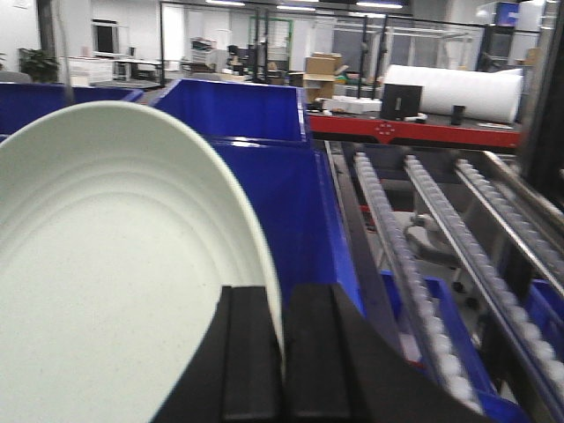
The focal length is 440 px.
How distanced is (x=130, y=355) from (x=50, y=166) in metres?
0.093

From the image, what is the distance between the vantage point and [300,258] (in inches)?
30.78

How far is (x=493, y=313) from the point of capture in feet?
2.392

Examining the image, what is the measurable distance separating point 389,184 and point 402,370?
1.433 metres

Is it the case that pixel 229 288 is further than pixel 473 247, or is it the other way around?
pixel 473 247

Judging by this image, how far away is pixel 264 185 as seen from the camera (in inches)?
31.57

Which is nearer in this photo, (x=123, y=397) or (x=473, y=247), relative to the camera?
(x=123, y=397)

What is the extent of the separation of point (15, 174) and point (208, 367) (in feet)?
0.556

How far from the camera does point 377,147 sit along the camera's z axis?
1288mm

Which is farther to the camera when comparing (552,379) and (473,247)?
(473,247)

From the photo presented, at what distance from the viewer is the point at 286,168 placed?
0.789 metres

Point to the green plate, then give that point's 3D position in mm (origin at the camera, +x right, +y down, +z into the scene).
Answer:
[115,282], at (-70, 36, 187)

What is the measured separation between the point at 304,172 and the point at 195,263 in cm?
62.3

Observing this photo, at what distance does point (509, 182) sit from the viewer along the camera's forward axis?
3.763 ft

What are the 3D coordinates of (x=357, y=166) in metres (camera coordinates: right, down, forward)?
(0.216, -0.088, 1.234)

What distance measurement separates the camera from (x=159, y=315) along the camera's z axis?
0.177 meters

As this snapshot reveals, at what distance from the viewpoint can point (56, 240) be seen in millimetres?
201

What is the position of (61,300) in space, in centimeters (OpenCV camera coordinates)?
(-9.7, 4.6, 19.4)
